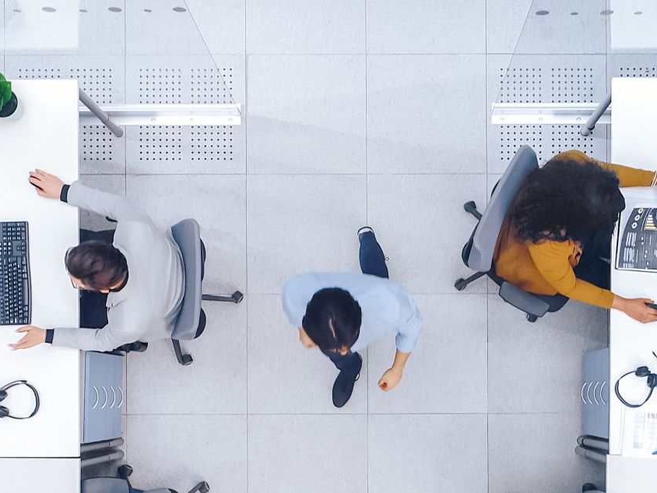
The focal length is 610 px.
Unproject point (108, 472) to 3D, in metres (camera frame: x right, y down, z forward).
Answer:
(-1.05, 1.08, 2.82)

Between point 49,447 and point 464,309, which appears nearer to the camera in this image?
point 49,447

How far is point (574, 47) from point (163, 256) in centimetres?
222

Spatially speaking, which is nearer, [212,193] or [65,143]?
[65,143]

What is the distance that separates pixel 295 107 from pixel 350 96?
0.29m

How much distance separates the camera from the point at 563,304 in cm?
274

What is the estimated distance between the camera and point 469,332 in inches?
123

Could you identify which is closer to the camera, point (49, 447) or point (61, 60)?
point (49, 447)

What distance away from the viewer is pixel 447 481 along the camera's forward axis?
3103mm

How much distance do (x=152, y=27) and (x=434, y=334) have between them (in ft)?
6.65

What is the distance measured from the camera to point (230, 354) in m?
3.06

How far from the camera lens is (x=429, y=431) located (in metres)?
3.10

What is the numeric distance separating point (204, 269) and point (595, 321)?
1994 millimetres

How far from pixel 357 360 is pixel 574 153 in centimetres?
129

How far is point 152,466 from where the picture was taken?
3.02 metres

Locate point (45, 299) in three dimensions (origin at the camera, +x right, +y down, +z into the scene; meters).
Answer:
(-1.15, 0.22, 2.39)

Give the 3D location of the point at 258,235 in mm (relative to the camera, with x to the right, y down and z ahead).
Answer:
(-362, -56, 3095)

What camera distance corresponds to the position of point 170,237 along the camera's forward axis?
2423mm

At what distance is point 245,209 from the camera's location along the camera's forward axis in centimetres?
309

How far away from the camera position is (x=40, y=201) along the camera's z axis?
2404mm

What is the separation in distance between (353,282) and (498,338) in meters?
1.23
